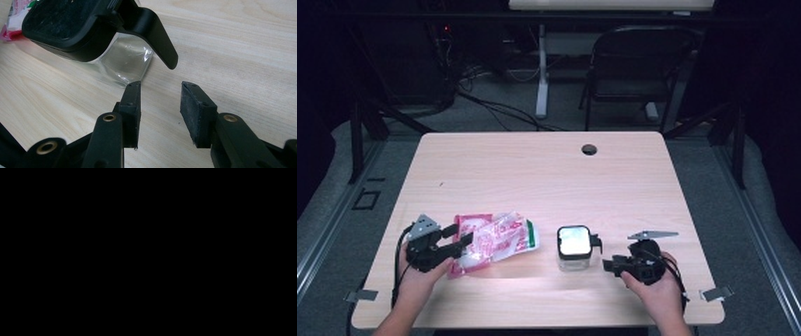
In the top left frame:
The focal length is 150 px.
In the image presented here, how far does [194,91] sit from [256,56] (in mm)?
90

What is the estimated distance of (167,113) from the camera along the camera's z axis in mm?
144

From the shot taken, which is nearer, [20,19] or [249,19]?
[249,19]

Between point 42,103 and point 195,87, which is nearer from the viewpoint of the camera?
point 195,87

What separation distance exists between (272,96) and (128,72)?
13.5 cm

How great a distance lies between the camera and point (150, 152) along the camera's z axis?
0.449ft

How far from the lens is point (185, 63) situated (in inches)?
6.12

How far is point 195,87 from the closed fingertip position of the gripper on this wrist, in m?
0.029

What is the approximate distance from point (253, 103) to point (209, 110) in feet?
0.254

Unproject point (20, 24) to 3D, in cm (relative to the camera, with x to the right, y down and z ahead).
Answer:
(-21.1, -9.9, 24.9)

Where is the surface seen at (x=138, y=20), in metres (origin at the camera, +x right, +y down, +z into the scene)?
(-0.006, -0.036, 0.087)

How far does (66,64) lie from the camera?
0.709 feet

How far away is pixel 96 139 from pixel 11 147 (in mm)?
359

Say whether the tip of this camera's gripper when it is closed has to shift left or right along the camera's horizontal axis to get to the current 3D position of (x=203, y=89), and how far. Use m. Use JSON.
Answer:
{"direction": "right", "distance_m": 0.042}

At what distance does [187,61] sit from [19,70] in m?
0.270

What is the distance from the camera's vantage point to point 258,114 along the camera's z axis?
119mm

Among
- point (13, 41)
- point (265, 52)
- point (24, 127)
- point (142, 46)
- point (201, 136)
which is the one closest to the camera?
point (201, 136)

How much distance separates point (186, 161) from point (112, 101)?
95 millimetres

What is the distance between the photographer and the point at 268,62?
13.0 cm

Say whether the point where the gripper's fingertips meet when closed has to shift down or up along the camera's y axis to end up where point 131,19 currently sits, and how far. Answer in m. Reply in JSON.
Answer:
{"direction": "up", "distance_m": 0.044}

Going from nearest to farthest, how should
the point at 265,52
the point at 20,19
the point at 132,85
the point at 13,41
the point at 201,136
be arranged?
the point at 201,136, the point at 132,85, the point at 265,52, the point at 20,19, the point at 13,41

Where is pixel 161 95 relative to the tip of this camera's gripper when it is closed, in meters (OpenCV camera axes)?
(0.004, 0.005, 0.040)

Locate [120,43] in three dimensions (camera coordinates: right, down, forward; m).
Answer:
(-0.035, -0.051, 0.195)

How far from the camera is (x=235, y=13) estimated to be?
0.156 metres

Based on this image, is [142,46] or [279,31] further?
[142,46]

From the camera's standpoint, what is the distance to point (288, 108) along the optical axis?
114 mm

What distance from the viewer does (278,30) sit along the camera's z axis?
0.445 feet
